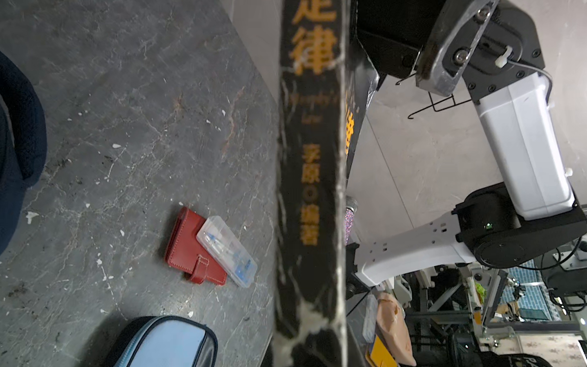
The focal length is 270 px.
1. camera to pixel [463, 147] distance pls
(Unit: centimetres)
Approximately 64.3 centimetres.
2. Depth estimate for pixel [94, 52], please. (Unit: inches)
Pixel [94, 52] sits about 14.5 inches away.
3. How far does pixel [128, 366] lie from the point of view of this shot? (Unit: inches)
It's roughly 10.7 inches from the lens.
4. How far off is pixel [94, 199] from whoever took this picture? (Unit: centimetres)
It's about 32.6 centimetres away.
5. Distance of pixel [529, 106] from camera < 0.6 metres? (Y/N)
Y
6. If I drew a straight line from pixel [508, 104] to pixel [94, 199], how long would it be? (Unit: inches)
I'd say 17.4 inches.
